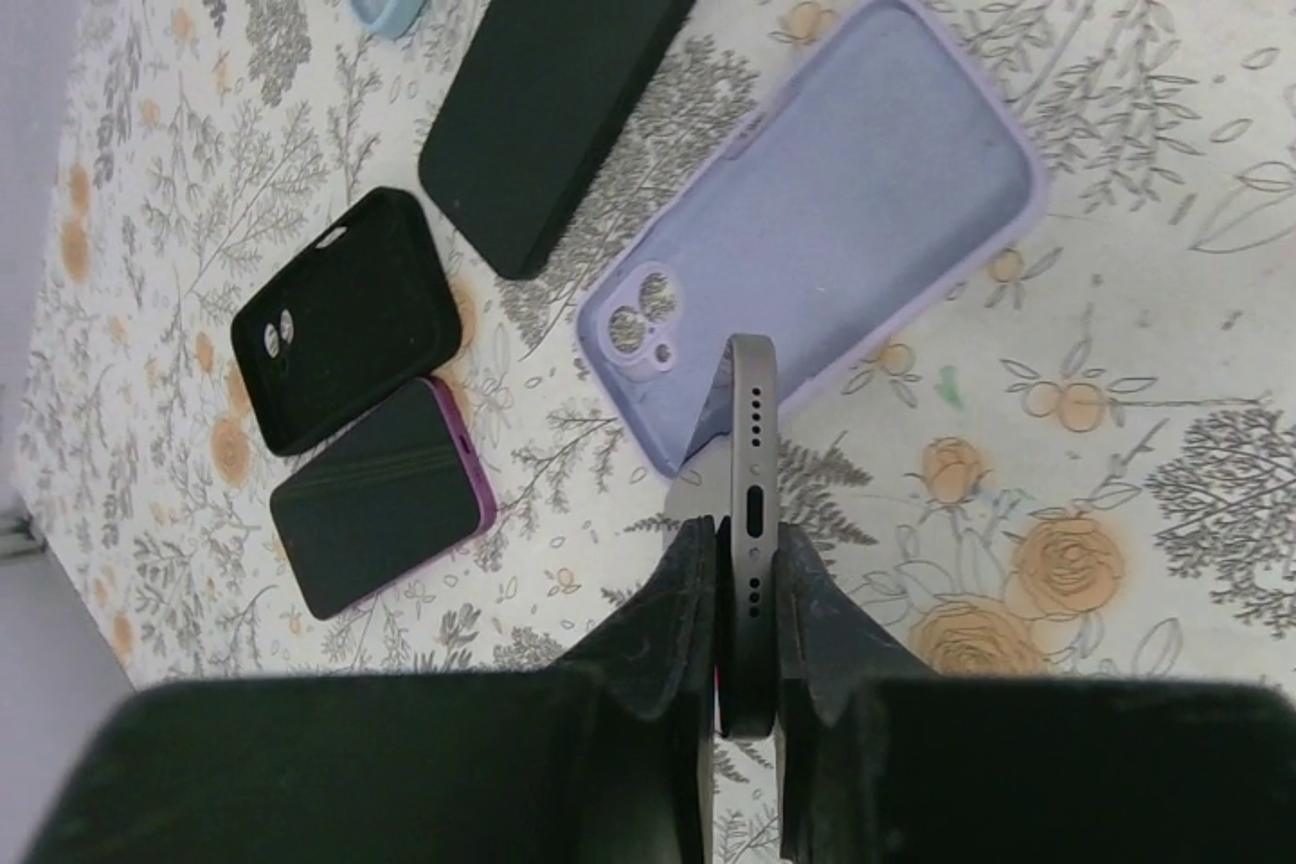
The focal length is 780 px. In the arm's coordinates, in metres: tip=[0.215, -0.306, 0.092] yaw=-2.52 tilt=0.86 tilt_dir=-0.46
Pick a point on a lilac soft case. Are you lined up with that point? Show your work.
Lilac soft case: at (870, 188)
Going straight down, the gripper lands at: (902, 468)
Gap right in the picture ≈ -0.010 m
Gap up in the picture ≈ 0.080 m
Picture right, in the arm's axes = (cos(yaw), sin(yaw)) = (cos(-2.52), sin(-2.52)) = (-0.813, -0.582)
Picture up, in the arm's axes = (-sin(yaw), cos(yaw)) = (0.582, -0.813)
Move = gap right · picture right + gap up · picture up = -0.010 · (-0.813, -0.582) + 0.080 · (0.582, -0.813) = (0.055, -0.059) m
New position = tip + move = (0.215, -0.306) + (0.055, -0.059) = (0.270, -0.365) m
Length of the move = √(0.055² + (-0.059)²) = 0.081 m
Lined up (within 0.02 m)? 0.081 ≥ 0.02, so no
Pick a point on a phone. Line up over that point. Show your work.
Phone: at (387, 499)
Going straight down, the gripper lands at: (902, 468)
Gap right in the picture ≈ -0.234 m
Gap up in the picture ≈ -0.033 m
Picture right, in the arm's axes = (cos(yaw), sin(yaw)) = (cos(-2.52), sin(-2.52)) = (-0.813, -0.582)
Picture up, in the arm's axes = (-sin(yaw), cos(yaw)) = (0.582, -0.813)
Move = gap right · picture right + gap up · picture up = -0.234 · (-0.813, -0.582) + (-0.033) · (0.582, -0.813) = (0.171, 0.163) m
New position = tip + move = (0.215, -0.306) + (0.171, 0.163) = (0.386, -0.143) m
Length of the move = √(0.171² + 0.163²) = 0.236 m
Lined up to begin with (within 0.02 m)? 0.236 ≥ 0.02, so no
